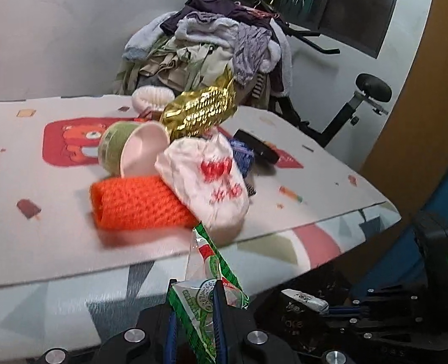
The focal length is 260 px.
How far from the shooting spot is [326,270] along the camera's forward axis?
3.489 feet

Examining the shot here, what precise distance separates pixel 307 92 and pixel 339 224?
140.4cm

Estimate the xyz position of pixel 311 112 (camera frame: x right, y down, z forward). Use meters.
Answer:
(0.575, -0.465, 1.604)

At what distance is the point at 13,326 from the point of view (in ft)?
0.429

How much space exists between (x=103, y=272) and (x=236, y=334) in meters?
0.176

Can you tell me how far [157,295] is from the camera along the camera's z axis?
210 millimetres

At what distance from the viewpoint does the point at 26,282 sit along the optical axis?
0.540 feet

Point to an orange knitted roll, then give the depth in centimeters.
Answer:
[137,203], 23.9 centimeters

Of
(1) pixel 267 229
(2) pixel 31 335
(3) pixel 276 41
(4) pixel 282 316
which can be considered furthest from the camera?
(3) pixel 276 41

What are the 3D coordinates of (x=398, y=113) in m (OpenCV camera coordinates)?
(0.661, -0.282, 0.800)

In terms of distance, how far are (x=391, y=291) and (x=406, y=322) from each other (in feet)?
0.206

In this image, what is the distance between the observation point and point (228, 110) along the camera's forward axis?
38.8 centimetres

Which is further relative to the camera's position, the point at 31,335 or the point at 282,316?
the point at 282,316

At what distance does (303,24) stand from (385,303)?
6.611 feet

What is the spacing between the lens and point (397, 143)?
82.9 centimetres

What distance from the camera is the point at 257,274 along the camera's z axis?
275 millimetres

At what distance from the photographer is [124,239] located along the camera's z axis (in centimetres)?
24.5

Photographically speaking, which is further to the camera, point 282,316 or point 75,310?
point 282,316

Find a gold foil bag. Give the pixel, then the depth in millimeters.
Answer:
[200,110], 346 millimeters
